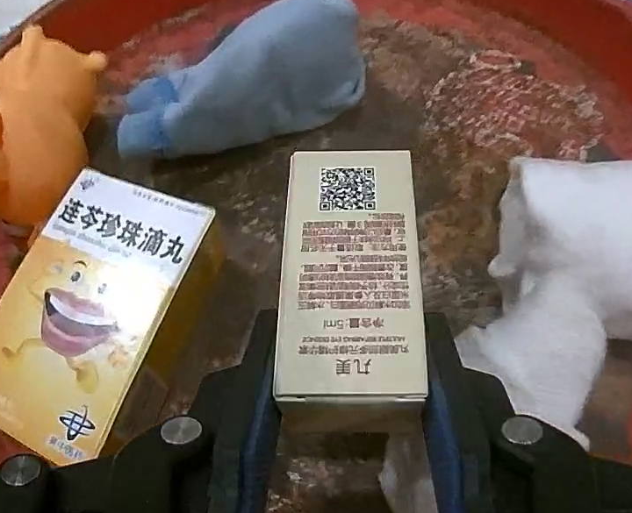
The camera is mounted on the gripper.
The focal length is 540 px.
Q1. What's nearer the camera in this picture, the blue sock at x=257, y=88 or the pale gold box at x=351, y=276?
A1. The pale gold box

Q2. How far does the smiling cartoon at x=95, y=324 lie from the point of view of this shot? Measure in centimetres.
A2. 13.6 centimeters

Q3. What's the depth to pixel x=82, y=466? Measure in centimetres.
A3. 7.8 centimeters

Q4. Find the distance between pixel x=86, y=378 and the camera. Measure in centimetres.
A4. 12.9 centimeters

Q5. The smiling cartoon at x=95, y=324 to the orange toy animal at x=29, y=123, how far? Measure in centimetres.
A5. 6.8 centimeters

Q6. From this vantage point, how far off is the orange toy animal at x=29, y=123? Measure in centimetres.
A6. 15.0 centimeters

